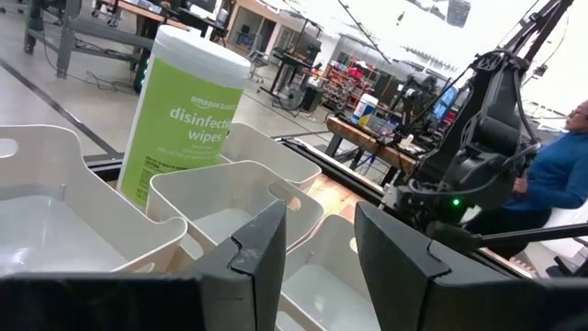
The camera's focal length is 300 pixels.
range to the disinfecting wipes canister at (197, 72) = 11.6 in
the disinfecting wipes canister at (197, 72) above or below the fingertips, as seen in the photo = above
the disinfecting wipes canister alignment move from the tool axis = 4.3 in to the left, 1.7 in up
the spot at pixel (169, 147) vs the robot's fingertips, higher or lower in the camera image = higher
